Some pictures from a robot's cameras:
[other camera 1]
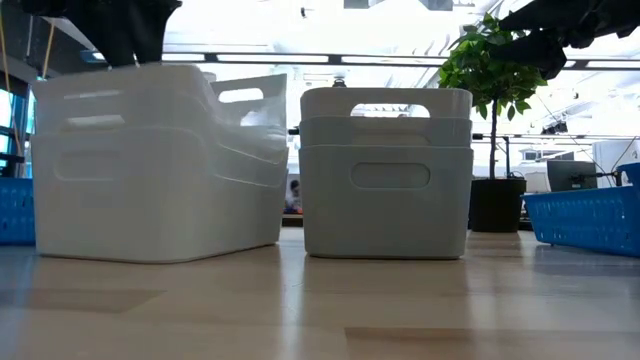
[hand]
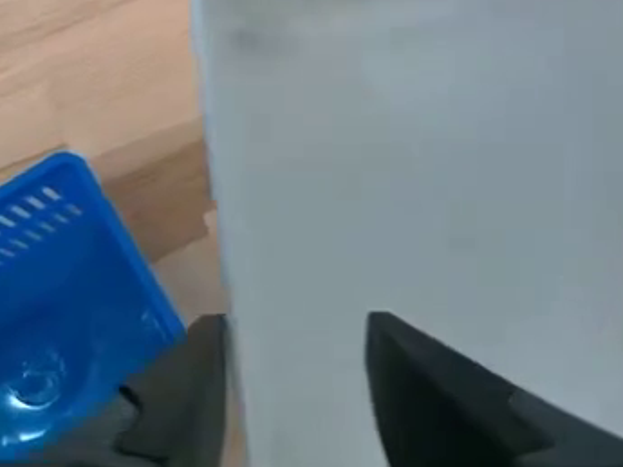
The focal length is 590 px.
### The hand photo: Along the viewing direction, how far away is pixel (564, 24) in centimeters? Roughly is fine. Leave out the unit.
27

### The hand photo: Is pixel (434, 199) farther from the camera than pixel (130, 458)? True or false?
True.

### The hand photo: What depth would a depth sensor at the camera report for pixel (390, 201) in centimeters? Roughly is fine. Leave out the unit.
25

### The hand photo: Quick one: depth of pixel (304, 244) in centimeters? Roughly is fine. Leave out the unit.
24

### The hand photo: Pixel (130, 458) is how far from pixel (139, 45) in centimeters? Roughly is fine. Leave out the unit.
26

